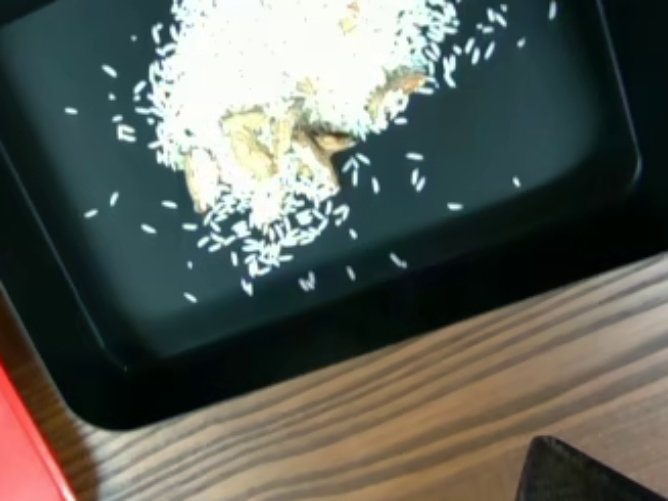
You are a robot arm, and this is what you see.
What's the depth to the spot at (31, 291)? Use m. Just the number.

0.265

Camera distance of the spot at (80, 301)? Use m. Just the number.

0.293

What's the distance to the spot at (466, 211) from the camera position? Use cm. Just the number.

29.9

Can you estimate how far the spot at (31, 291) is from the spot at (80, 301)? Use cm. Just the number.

3.1

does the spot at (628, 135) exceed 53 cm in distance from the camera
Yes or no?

no

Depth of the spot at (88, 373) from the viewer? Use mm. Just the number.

290

